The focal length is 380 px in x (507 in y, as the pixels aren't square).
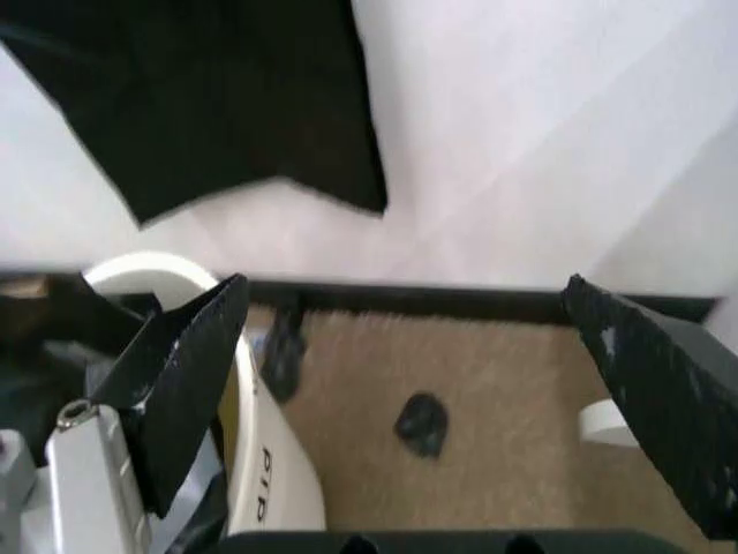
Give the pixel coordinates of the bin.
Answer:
[271, 468]

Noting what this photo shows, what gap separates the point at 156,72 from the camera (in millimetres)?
317

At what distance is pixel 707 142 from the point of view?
28.2 cm

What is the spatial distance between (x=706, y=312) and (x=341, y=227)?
41.6cm

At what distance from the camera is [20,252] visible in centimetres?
71.8

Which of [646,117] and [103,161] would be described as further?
[103,161]

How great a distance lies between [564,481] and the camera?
1.357ft

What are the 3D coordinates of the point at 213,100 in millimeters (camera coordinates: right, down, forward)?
(-130, -117, 327)

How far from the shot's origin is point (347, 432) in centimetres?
48.9

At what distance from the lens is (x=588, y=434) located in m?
0.42

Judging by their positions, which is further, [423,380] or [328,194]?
[423,380]

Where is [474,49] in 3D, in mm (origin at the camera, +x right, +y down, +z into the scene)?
(83, -129, 280)

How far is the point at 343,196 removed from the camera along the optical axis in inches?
14.26

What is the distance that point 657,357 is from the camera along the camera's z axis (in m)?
0.08

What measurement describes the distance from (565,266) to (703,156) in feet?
0.46

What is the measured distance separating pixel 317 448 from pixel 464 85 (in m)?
0.37

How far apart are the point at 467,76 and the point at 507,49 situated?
0.107 feet

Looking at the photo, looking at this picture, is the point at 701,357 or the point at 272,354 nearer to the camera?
the point at 701,357
